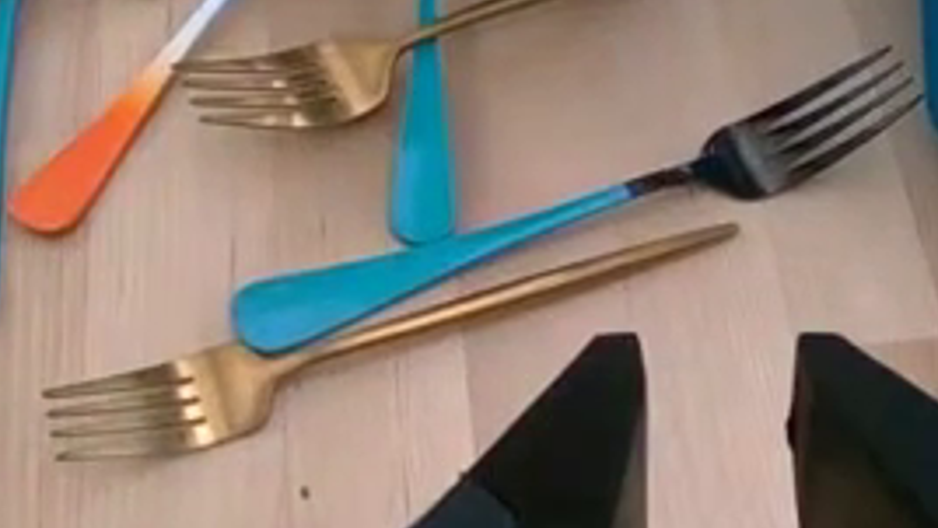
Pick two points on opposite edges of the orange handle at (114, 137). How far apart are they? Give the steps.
Actual span ≈ 5.5 cm
Edges: (27, 225), (171, 82)
Span in the image = sqrt((171 - 27)^2 + (225 - 82)^2) = 203 px
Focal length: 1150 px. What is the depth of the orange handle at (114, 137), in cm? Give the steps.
Distance from the camera = focal length * actual span / span in the image = 1150 * 5.5 / 203 = 31.2 cm
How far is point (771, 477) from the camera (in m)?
0.303
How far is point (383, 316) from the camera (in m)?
0.303
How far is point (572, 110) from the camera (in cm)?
34.3
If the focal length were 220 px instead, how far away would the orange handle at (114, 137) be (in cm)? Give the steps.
Distance from the camera = focal length * actual span / span in the image = 220 * 5.5 / 203 = 6.0 cm
